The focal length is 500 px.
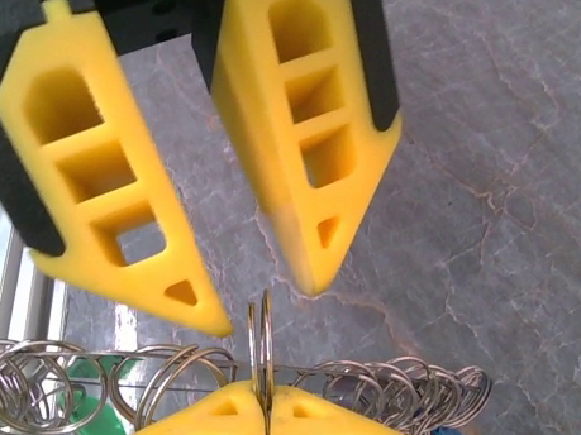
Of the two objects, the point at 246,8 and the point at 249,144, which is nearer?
the point at 246,8

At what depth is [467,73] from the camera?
0.341 m

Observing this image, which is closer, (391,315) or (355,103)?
(355,103)

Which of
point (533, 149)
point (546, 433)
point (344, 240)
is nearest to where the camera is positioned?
point (344, 240)

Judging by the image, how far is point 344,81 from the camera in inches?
3.60

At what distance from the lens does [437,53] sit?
1.162ft

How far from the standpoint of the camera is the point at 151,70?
36.6 centimetres

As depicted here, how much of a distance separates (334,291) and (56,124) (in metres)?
0.195

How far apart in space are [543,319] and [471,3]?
0.837ft

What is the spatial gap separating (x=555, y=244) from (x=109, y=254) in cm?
24.9

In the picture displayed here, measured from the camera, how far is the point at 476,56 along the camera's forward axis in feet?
1.147

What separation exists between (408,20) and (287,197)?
328 mm

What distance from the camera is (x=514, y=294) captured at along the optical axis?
253 mm

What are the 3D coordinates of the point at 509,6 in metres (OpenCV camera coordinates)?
(0.164, -0.158, 0.377)

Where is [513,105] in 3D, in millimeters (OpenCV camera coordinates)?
(143, -72, 323)

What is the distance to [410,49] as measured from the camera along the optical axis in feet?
1.174

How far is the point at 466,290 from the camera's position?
255mm

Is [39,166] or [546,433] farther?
[546,433]

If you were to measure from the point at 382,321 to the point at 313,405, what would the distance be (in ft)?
0.573

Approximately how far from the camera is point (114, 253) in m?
0.090

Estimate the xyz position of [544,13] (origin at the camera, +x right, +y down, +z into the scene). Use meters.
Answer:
(0.187, -0.150, 0.370)

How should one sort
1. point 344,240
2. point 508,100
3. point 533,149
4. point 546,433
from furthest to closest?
point 508,100, point 533,149, point 546,433, point 344,240
